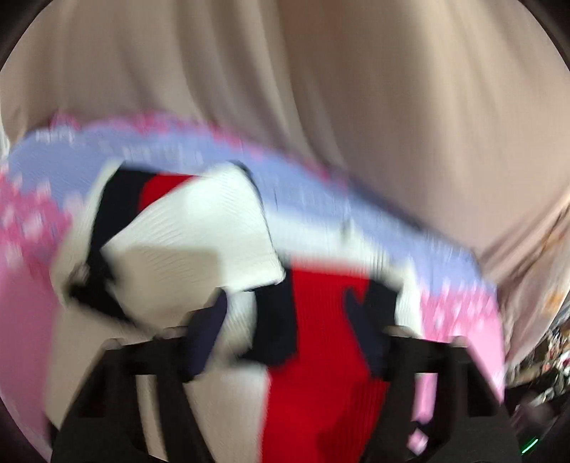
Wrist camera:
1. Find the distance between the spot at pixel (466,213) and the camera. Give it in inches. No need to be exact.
The depth is 15 in.
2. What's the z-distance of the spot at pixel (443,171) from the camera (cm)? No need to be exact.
The spot at pixel (443,171) sits about 30 cm away.
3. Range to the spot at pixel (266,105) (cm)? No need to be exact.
It's about 33 cm away.
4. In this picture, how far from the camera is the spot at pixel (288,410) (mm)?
Approximately 170 mm.
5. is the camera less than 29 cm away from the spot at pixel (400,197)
no
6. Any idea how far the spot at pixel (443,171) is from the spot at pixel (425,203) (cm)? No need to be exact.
It comes to 10 cm.
